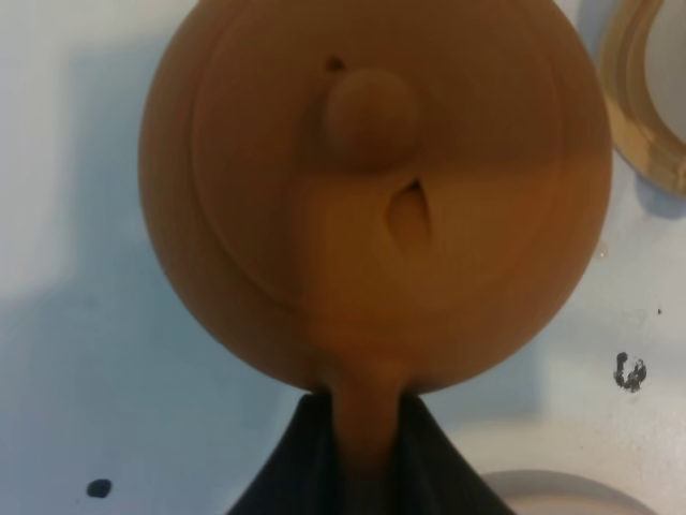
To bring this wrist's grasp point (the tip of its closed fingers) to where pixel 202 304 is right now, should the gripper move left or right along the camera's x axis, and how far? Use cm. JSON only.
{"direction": "left", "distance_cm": 2.9}

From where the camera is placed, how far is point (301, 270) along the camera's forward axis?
102mm

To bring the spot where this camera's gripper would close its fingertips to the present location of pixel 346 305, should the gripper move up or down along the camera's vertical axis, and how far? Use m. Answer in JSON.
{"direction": "up", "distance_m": 0.023}

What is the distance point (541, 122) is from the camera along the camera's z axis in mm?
104

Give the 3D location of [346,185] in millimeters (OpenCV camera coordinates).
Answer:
(0, -12, 100)

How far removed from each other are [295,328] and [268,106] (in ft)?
0.116

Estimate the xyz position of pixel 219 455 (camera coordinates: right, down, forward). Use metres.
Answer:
(-0.039, 0.058, 0.196)

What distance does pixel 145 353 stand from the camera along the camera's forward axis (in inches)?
7.92

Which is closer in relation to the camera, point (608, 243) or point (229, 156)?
point (229, 156)

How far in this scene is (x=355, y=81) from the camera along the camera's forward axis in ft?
0.317

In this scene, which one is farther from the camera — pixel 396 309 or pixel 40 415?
pixel 40 415

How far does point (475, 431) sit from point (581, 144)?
0.100 meters

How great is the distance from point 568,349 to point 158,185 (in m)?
0.120

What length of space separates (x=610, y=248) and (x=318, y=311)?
105 millimetres

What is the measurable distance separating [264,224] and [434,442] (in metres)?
0.043

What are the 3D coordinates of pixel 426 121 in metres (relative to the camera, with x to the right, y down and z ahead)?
(0.012, -0.021, 0.100)

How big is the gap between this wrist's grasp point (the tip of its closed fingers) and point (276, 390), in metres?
0.074

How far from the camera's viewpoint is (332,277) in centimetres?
10.2

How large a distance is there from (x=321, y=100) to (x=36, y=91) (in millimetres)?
149

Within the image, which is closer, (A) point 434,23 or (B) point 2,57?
(A) point 434,23

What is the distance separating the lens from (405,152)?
0.098m

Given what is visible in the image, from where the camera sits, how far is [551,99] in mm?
105

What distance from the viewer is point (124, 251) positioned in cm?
20.3

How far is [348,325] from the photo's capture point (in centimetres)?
10.3

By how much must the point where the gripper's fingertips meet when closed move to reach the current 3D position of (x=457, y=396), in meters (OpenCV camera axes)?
(0.027, 0.008, 0.059)
